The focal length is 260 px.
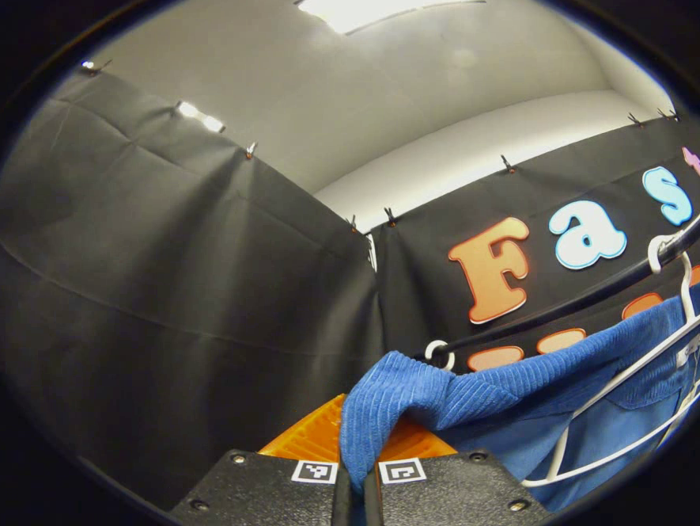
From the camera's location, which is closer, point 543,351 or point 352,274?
point 543,351

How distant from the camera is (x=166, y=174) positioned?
0.426 metres

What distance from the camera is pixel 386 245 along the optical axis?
1070 mm

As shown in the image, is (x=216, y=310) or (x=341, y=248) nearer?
(x=216, y=310)

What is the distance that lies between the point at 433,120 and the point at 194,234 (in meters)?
2.138

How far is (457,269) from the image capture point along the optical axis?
78.0 cm

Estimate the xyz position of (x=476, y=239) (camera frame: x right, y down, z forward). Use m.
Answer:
(0.421, -0.090, 0.768)

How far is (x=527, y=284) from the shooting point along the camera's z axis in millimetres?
577

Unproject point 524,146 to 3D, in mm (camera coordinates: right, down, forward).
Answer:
(1319, -1020, 1395)

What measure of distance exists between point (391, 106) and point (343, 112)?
1.256 ft

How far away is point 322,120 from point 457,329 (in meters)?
1.846

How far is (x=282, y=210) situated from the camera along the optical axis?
0.754 metres

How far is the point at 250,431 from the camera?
1.230 feet

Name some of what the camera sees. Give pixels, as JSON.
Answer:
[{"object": "dark rail", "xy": [599, 290]}, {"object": "white hanger", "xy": [641, 364]}, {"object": "blue garment", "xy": [486, 393]}]

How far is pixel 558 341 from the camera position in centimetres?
40.8

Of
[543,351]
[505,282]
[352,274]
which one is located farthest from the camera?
[352,274]

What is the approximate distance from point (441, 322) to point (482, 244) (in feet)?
1.046

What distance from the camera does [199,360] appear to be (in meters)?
0.378
